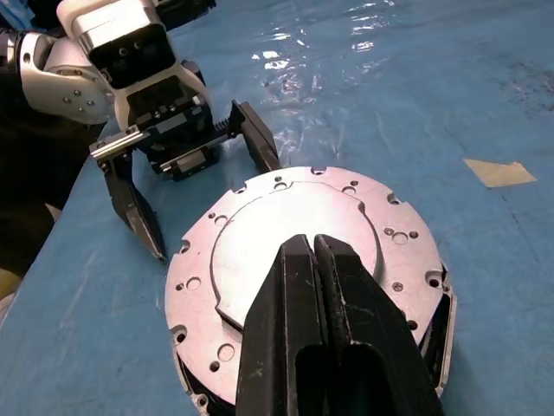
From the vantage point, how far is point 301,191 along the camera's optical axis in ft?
0.418

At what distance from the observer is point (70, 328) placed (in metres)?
0.188

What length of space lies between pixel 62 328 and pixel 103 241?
0.202 feet

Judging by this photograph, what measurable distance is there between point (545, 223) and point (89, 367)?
0.243 meters

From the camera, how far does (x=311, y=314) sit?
6.4 cm

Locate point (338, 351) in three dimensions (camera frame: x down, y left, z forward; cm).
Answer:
(2.5, -1.2, 6.0)

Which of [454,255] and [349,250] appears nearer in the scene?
[349,250]

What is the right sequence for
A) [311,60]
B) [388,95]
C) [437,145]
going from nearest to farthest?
1. [437,145]
2. [388,95]
3. [311,60]

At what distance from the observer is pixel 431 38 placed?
33.9cm

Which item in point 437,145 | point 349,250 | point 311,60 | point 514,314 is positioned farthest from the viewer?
point 311,60

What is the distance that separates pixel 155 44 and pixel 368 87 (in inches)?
7.62

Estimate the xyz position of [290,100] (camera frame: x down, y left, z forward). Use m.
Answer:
(-0.098, -0.018, 0.308)

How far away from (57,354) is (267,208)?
0.475 ft

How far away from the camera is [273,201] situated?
127mm

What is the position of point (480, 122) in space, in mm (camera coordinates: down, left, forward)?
(-60, -147, 236)

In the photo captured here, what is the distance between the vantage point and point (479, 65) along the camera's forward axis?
0.942 ft

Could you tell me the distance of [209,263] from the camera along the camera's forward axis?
0.382 ft

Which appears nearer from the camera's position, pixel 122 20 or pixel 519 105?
pixel 122 20

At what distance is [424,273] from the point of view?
102 mm

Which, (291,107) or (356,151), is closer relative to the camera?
(356,151)

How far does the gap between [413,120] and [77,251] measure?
25.9 centimetres

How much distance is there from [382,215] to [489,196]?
111 mm

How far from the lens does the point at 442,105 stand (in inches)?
10.23
